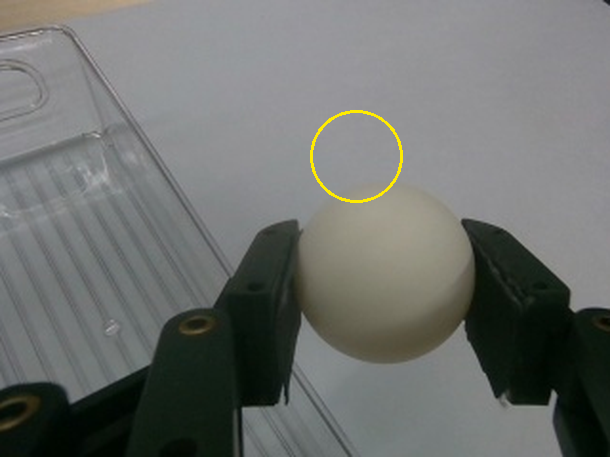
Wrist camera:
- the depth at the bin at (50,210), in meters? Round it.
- It's 0.24 m away.
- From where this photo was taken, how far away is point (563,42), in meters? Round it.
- 0.40 m from the camera.
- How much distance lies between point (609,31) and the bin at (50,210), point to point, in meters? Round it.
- I'd say 0.56 m.
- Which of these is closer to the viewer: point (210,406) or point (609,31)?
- Point (210,406).
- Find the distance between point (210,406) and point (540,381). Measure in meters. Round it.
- It comes to 0.06 m.
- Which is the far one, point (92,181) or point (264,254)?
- Point (92,181) is the more distant one.
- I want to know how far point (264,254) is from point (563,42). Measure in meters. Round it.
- Roughly 0.46 m in a straight line.
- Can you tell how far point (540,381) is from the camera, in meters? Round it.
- Estimated at 0.07 m.
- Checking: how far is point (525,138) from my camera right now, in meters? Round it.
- 0.33 m from the camera.
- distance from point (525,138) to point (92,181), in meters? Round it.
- That's roughly 0.32 m.
